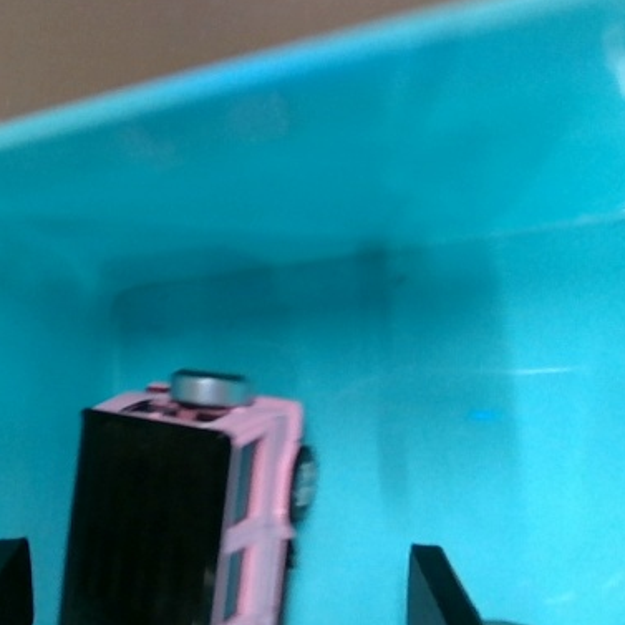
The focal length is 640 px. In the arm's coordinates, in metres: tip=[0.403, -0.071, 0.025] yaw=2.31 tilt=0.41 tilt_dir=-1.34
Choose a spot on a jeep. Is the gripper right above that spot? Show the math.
Jeep: pixel (181, 571)
Going straight down, the gripper lands at: (225, 557)
Offset right in the image ≈ -0.004 m
Offset up in the image ≈ 0.001 m
Image right, in the arm's axes = (cos(yaw), sin(yaw)) = (cos(2.31), sin(2.31)) = (-0.674, 0.739)
Image up, in the arm's axes = (-sin(yaw), cos(yaw)) = (-0.739, -0.674)
Move = offset right × image right + offset up × image up = -0.004 × (-0.674, 0.739) + 0.001 × (-0.739, -0.674) = (0.002, -0.004) m
Target = tip + move = (0.403, -0.071) + (0.002, -0.004) = (0.405, -0.075) m
Distance to move = √(0.002² + (-0.004)²) = 0.004 m
Lined up (within 0.02 m)? 0.004 < 0.02, so yes
